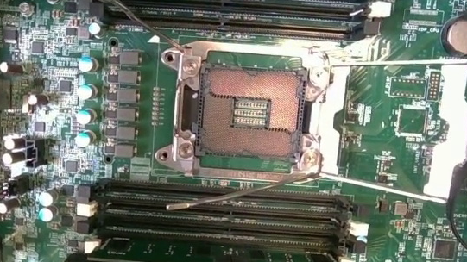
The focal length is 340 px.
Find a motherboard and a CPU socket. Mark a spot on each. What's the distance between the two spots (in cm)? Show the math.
Motherboard: pixel (312, 71), depth ≈ 18.6 cm
CPU socket: pixel (247, 117), depth ≈ 19.4 cm
Difference in the image plane ≈ 4.3 cm
Depth difference = 19.4 − 18.6 = 0.8 cm
Distance = √(difference in the image plane² + depth difference²) = √(4.3² + 0.8²) = 4.4 cm
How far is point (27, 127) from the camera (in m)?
0.20
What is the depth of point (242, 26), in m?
0.19
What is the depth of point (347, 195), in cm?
19.7
